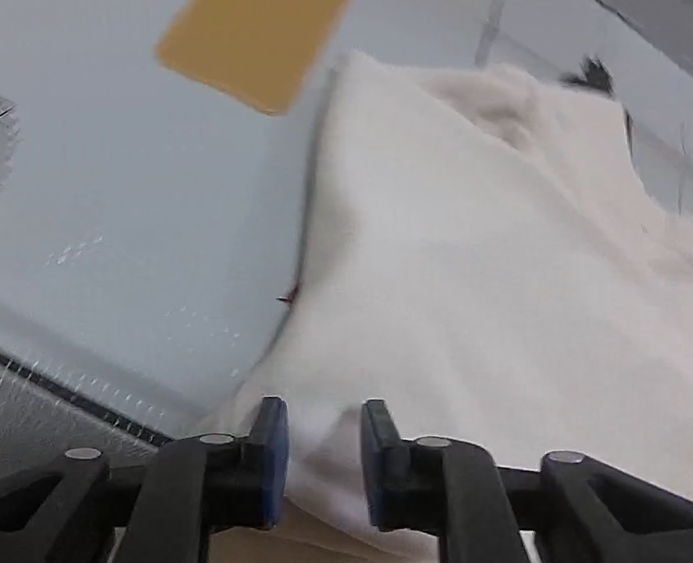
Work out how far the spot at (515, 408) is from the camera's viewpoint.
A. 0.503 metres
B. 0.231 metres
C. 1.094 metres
B
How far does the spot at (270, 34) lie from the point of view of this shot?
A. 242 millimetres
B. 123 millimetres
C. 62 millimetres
A
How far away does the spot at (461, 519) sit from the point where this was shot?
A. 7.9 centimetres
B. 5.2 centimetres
A
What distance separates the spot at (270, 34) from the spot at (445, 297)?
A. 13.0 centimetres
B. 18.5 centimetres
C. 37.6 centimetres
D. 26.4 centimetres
A
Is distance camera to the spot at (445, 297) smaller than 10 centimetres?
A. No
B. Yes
A
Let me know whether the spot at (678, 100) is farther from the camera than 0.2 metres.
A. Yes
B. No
A
